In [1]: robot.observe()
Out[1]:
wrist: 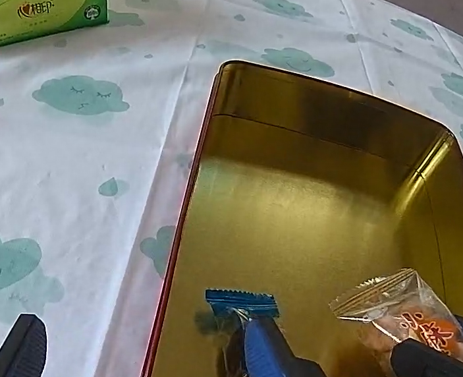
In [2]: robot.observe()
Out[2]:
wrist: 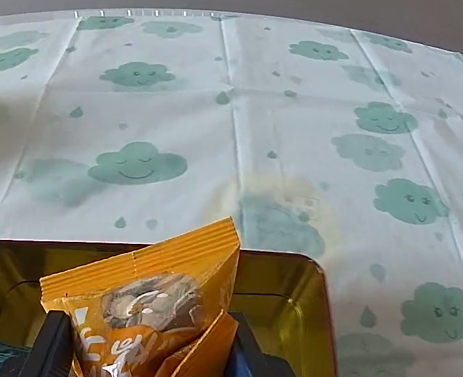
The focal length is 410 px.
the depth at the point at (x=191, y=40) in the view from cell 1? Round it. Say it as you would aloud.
Thirty-five centimetres.
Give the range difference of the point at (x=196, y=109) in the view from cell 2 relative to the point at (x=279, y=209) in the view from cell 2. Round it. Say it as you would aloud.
Six centimetres.
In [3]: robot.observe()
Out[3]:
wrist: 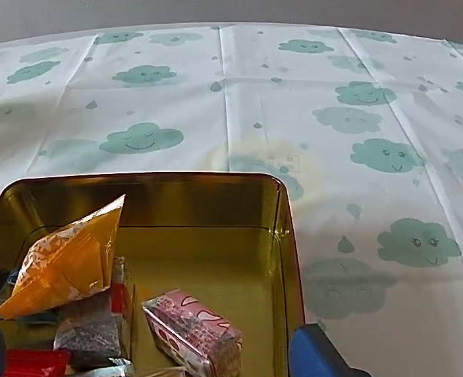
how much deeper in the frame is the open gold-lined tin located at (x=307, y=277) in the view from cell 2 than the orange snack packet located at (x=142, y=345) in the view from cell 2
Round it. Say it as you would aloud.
Eleven centimetres.
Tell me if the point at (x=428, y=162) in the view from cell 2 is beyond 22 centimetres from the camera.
Yes.
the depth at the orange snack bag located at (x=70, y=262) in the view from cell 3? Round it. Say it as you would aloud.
Eighteen centimetres.
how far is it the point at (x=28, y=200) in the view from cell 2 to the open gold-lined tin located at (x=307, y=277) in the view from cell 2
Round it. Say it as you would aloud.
Nineteen centimetres.
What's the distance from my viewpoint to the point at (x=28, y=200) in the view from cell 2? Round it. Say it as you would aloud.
Twenty-six centimetres.
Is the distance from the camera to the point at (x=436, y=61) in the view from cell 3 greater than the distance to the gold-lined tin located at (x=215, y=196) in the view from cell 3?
Yes.
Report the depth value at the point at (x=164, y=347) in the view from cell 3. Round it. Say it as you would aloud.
Twenty centimetres.
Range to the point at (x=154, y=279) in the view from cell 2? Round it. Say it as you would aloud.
Eleven centimetres.
